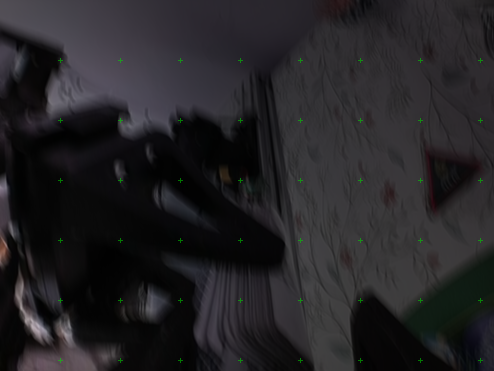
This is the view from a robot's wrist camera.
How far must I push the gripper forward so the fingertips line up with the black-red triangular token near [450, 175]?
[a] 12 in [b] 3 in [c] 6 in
[c]
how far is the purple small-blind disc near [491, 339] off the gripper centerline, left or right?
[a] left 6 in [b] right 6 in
[b]
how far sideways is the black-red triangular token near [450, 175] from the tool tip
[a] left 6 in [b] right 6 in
[b]
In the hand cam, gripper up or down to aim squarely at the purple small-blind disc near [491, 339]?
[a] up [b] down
[b]
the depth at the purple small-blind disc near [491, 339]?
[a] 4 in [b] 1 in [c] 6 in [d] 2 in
[c]
